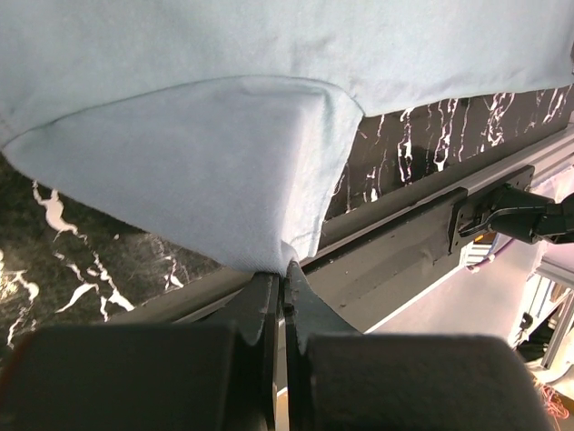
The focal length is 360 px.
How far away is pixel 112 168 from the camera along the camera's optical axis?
0.18 metres

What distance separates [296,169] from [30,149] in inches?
5.62

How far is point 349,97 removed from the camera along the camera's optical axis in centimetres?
26.6

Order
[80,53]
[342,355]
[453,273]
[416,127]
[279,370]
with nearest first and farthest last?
[342,355] < [279,370] < [80,53] < [416,127] < [453,273]

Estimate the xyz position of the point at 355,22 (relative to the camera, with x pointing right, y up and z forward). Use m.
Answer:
(0.048, 0.136, 0.250)

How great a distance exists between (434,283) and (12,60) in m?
0.47

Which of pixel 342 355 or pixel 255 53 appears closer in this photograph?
pixel 342 355

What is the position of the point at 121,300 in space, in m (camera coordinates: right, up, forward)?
(-0.104, -0.053, 0.219)

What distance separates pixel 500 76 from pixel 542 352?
51.44 inches

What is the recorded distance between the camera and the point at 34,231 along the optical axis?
17.8 centimetres

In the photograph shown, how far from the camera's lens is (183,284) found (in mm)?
242

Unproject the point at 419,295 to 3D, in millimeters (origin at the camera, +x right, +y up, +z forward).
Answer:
(170, -104, 454)

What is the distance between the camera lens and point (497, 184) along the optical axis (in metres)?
0.47

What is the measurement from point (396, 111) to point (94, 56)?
0.23m

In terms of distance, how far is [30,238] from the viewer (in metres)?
0.18

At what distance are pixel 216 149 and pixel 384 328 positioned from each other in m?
0.33

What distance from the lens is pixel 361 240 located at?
13.74 inches

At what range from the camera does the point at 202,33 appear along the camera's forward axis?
192mm

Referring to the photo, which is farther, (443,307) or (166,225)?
(443,307)

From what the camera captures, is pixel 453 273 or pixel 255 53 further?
pixel 453 273

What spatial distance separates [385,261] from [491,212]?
7.48 inches

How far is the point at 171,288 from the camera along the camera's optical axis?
0.24 m

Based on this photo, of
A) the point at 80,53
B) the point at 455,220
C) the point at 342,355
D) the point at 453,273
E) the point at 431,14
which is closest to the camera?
the point at 342,355
